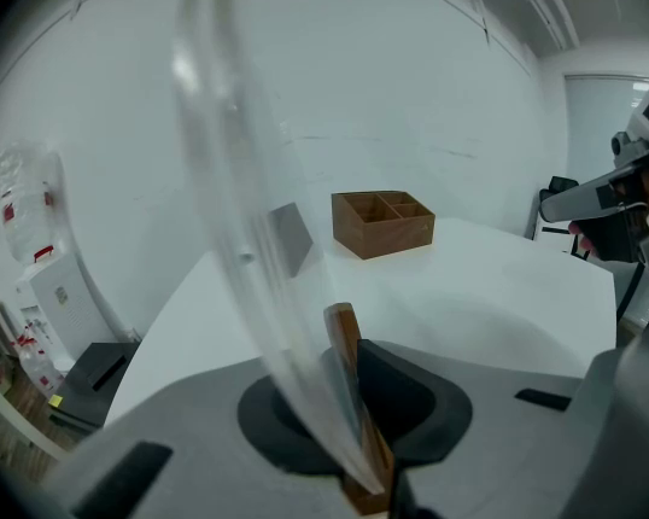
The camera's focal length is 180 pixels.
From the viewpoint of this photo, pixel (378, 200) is 40.6 cm away.
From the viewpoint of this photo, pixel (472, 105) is 64.9 cm away.
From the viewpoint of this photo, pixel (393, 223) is 33.8 cm away.
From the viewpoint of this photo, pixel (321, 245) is 42.4 cm away.
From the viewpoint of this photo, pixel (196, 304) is 25.3 cm away.
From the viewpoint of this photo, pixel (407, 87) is 56.7 cm away.
